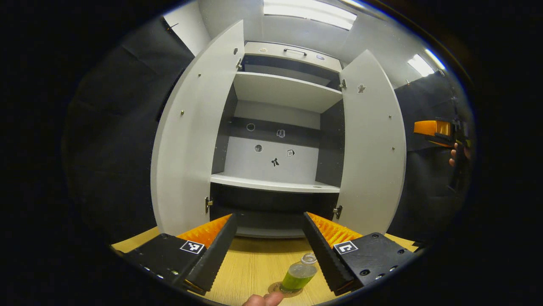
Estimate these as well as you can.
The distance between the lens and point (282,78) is 17.6 inches.
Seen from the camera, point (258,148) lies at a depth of 26.3 inches.
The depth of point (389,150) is 9.9 inches.
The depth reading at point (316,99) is 22.2 inches.
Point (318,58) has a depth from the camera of 18.7 inches.
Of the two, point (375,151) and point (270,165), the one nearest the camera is point (375,151).
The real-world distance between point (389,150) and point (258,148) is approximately 21.9 inches.
